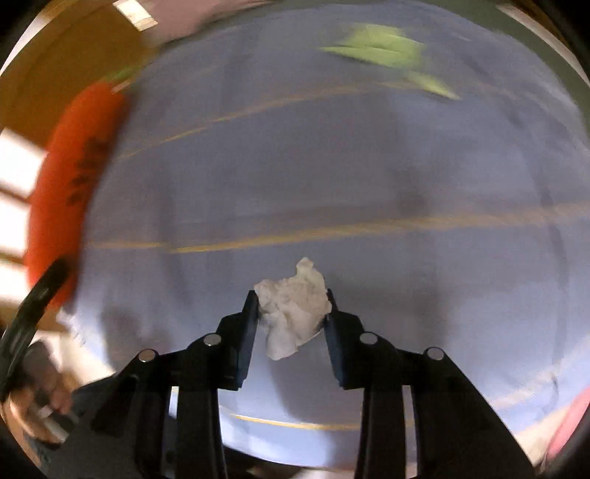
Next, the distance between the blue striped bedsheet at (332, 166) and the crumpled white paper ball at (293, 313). Around 12.7 centimeters, point to point.
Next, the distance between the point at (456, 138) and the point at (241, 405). Around 30.5 centimeters, point to point.
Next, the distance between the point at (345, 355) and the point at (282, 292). Around 4.7 centimeters, point to point.
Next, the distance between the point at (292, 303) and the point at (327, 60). Around 27.4 centimeters, point to point.
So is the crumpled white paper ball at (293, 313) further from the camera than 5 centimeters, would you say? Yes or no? Yes
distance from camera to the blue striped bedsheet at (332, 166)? The depth is 18.0 centimeters.
